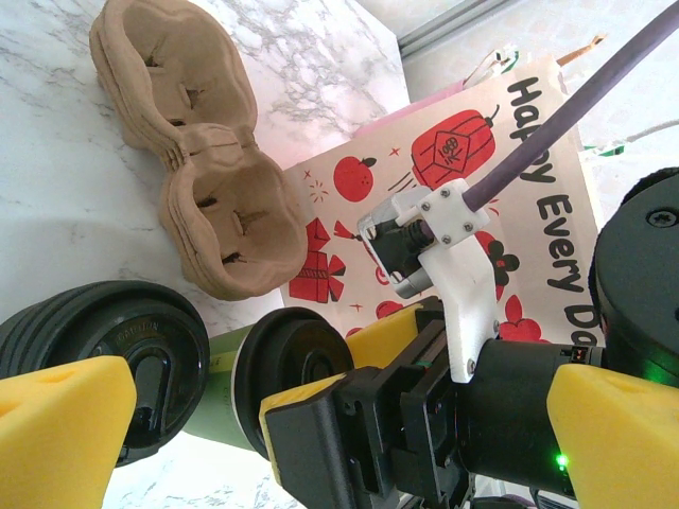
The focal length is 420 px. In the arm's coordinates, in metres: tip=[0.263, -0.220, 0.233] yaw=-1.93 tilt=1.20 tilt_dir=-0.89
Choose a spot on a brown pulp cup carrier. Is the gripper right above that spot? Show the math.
Brown pulp cup carrier: pixel (171, 71)
Spot straight below the gripper: (13, 404)
Offset right in the picture ≈ 0.026 m
Offset up in the picture ≈ 0.244 m
Picture right, in the arm's axes = (cos(yaw), sin(yaw)) = (cos(-1.93), sin(-1.93)) = (-0.352, -0.936)
Picture up, in the arm's axes = (-sin(yaw), cos(yaw)) = (0.936, -0.352)
Move = offset right · picture right + offset up · picture up = 0.026 · (-0.352, -0.936) + 0.244 · (0.936, -0.352) = (0.219, -0.110) m
Goal = tip + move = (0.263, -0.220) + (0.219, -0.110) = (0.482, -0.330) m
Length of the move = √(0.219² + (-0.110)²) = 0.245 m
Lined up (within 0.02 m)? 0.245 ≥ 0.02, so no
